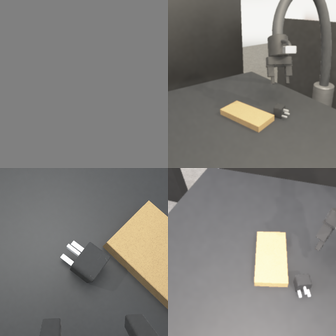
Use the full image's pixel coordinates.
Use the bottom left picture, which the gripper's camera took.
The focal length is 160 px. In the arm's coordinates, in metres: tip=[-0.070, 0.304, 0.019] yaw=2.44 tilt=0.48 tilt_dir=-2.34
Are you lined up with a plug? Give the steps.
Plug: pixel (86, 260)
Where the gripper would land: (77, 305)
Offset right in the picture ≈ 0.008 m
Offset up in the picture ≈ 0.050 m
Picture right, in the arm's axes = (cos(yaw), sin(yaw)) = (cos(2.44), sin(2.44)) = (-0.764, 0.645)
Picture up, in the arm's axes = (-sin(yaw), cos(yaw)) = (-0.645, -0.764)
Move = offset right * picture right + offset up * picture up = 0.008 * (-0.764, 0.645) + 0.050 * (-0.645, -0.764) = (-0.038, -0.033) m
Target = tip + move = (-0.070, 0.304) + (-0.038, -0.033) = (-0.108, 0.271) m
Distance to move = sqrt((-0.038)^2 + (-0.033)^2) = 0.050 m
Lined up (within 0.02 m)? 0.050 >= 0.02, so no
